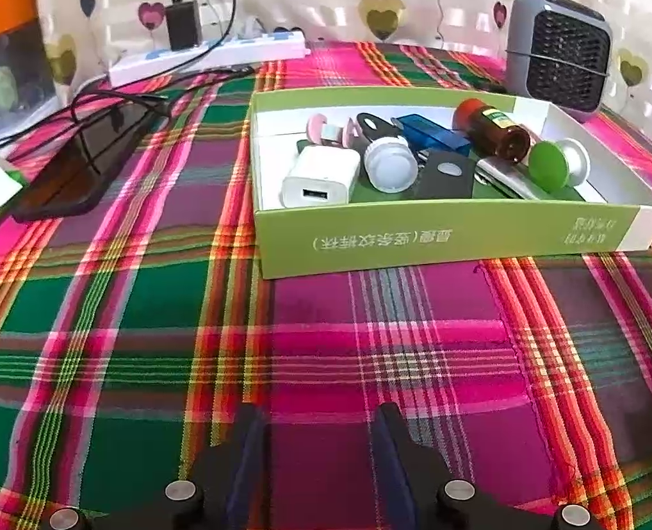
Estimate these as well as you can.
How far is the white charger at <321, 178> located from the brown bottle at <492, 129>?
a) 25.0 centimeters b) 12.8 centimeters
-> b
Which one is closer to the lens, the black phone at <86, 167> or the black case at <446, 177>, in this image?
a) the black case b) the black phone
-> a
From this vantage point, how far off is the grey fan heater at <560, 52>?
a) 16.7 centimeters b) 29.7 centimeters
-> b
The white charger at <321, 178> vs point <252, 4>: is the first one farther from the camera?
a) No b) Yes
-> a
